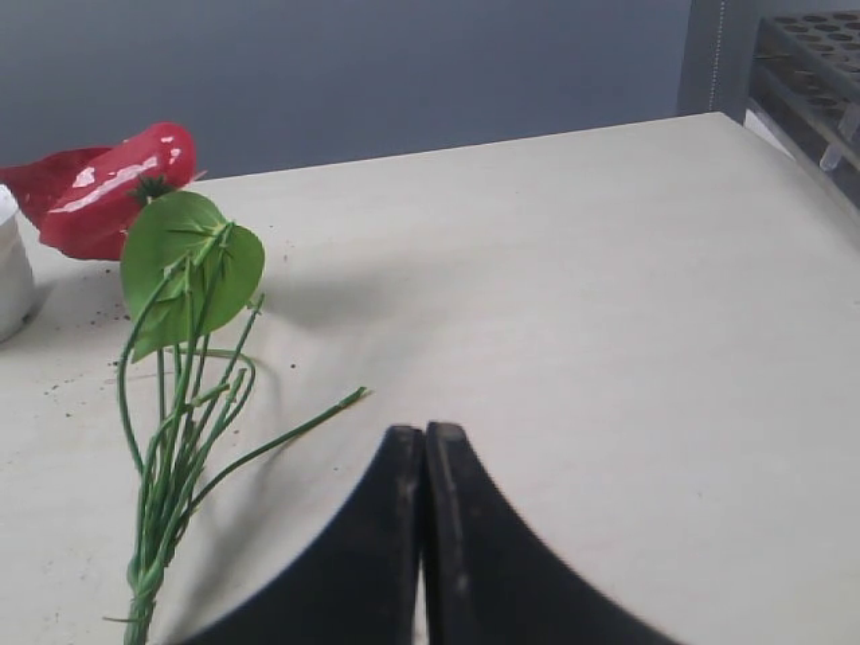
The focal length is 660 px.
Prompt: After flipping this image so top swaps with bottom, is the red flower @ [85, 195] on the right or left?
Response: Left.

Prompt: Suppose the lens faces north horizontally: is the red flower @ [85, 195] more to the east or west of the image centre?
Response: West.

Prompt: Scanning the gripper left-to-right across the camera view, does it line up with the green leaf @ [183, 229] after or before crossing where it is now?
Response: Before.

